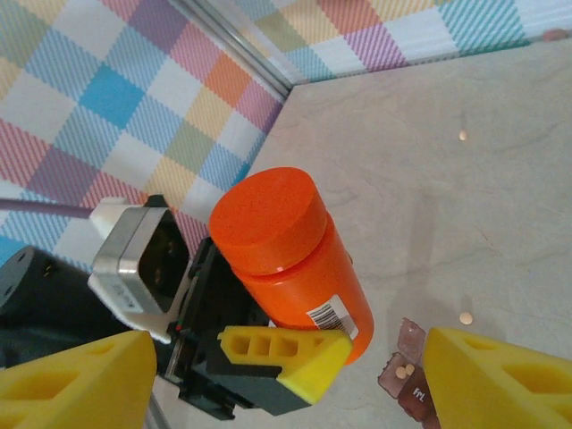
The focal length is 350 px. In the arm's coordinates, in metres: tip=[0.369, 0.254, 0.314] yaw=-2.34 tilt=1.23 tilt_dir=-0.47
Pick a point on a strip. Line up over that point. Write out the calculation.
Strip: at (415, 391)
Going straight down, the gripper lands: below the image
Offset right in the image ~ -0.080 m
Offset up in the image ~ 0.042 m
Image right, in the arm's axes = (cos(yaw), sin(yaw)) = (cos(-2.34), sin(-2.34)) = (-0.696, -0.718)
Image up, in the arm's axes = (-sin(yaw), cos(yaw)) = (0.718, -0.696)
Move = offset right * image right + offset up * image up = -0.080 * (-0.696, -0.718) + 0.042 * (0.718, -0.696) = (0.086, 0.028) m
Goal = tip + move = (0.369, 0.254) + (0.086, 0.028) = (0.455, 0.282) m
Length of the move = sqrt(0.086**2 + 0.028**2) = 0.090 m
Already lined up (within 0.02 m)? 0.090 >= 0.02, so no
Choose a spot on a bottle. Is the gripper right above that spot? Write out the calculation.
Bottle: at (286, 255)
Going straight down, the gripper lands: below the image
Offset right in the image ~ -0.015 m
Offset up in the image ~ 0.043 m
Image right, in the arm's axes = (cos(yaw), sin(yaw)) = (cos(-2.34), sin(-2.34)) = (-0.696, -0.718)
Image up, in the arm's axes = (-sin(yaw), cos(yaw)) = (0.718, -0.696)
Move = offset right * image right + offset up * image up = -0.015 * (-0.696, -0.718) + 0.043 * (0.718, -0.696) = (0.041, -0.019) m
Goal = tip + move = (0.369, 0.254) + (0.041, -0.019) = (0.410, 0.235) m
Length of the move = sqrt(0.041**2 + (-0.019)**2) = 0.045 m
Lined up (within 0.02 m)? 0.045 >= 0.02, so no
